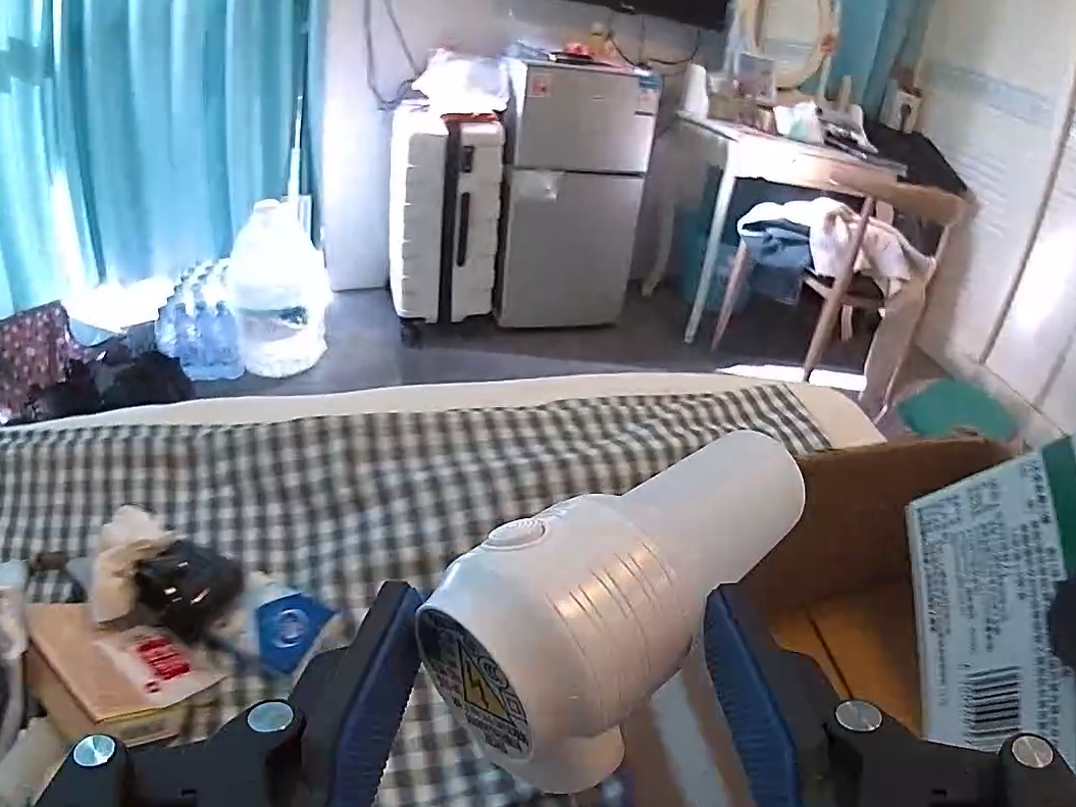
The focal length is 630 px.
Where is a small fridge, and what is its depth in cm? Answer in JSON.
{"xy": [576, 120], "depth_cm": 153.1}
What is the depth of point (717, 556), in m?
0.124
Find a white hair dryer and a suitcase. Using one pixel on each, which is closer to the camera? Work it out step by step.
White hair dryer: at (576, 609), depth ≈ 9.8 cm
Suitcase: at (446, 167), depth ≈ 149.9 cm
Comparison: 9.8 < 149.9
Closer to the camera: white hair dryer
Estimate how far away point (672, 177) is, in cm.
201.0
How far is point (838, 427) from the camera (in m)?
0.582
